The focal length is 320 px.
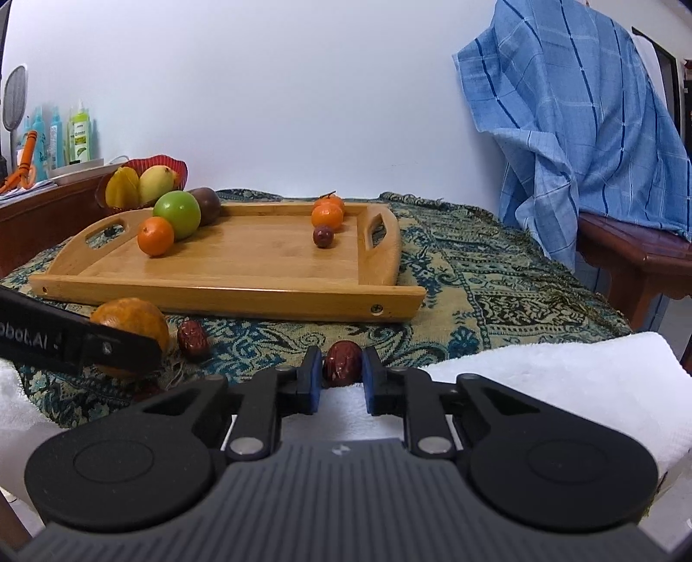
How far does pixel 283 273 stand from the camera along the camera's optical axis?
0.267 meters

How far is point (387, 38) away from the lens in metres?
0.617

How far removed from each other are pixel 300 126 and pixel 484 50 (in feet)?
1.612

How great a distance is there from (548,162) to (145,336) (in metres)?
0.638

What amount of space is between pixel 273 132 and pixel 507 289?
66.4 cm

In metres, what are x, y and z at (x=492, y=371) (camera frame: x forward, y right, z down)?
(0.154, 0.080, 0.051)

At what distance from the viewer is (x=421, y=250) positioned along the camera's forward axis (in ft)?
1.106

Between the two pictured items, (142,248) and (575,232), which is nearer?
(142,248)

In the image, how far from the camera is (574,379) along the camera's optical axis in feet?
0.472

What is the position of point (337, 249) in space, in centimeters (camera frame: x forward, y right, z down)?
(31.8, -0.5, -2.7)

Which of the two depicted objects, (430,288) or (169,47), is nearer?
(430,288)

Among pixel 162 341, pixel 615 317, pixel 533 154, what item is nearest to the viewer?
pixel 162 341

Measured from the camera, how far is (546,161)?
1.593ft

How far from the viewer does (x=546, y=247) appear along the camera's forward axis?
20.49 inches

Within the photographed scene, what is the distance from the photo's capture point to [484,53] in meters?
0.573

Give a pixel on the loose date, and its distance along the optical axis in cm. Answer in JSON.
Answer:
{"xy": [193, 340], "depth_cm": 18.2}

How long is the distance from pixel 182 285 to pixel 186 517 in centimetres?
19.8

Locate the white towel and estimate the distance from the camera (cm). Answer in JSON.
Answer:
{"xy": [541, 381], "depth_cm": 14.8}

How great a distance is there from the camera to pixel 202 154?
2.454 feet
